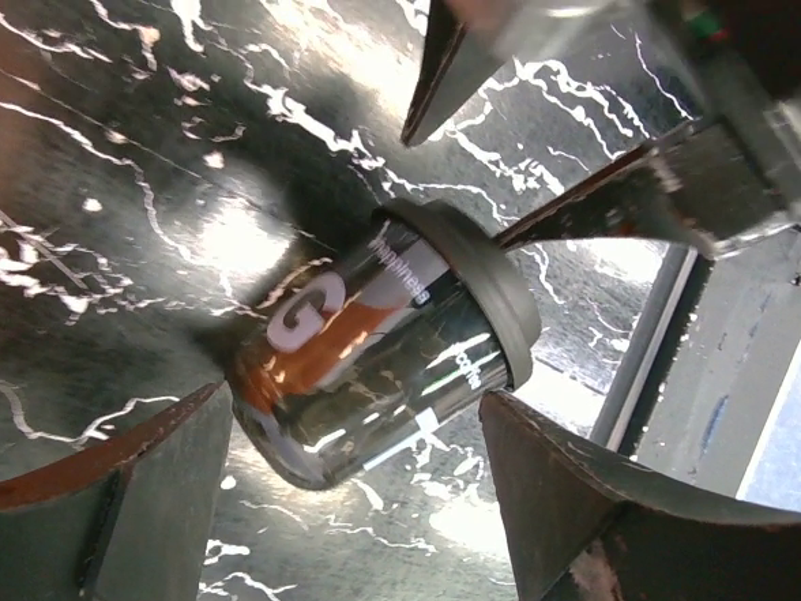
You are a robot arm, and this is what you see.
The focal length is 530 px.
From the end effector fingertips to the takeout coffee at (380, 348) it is 0.027 meters.
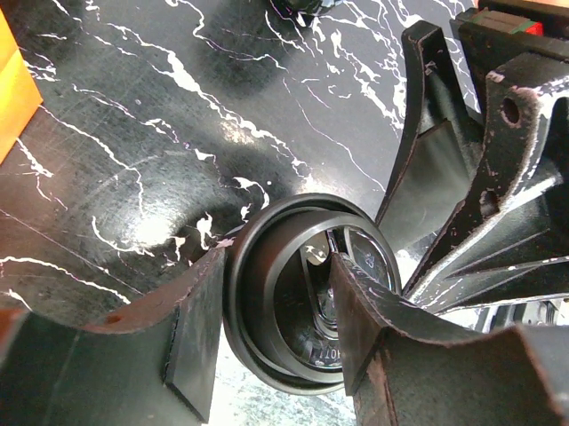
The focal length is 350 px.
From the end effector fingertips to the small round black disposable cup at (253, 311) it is 0.026 meters.
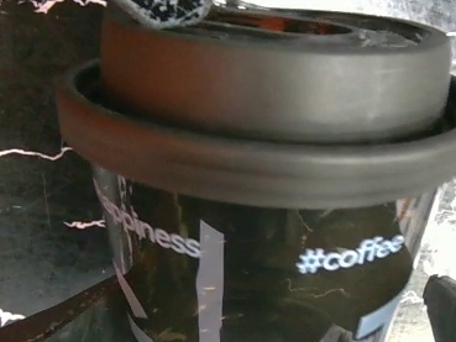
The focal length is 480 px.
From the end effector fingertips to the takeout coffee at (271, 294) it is 0.060 meters.
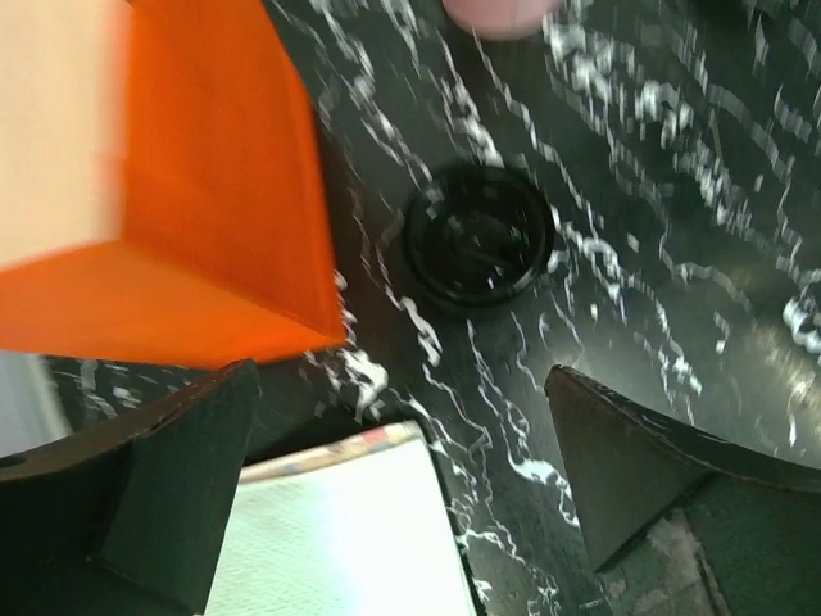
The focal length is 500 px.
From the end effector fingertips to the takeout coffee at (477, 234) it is 0.178 meters.
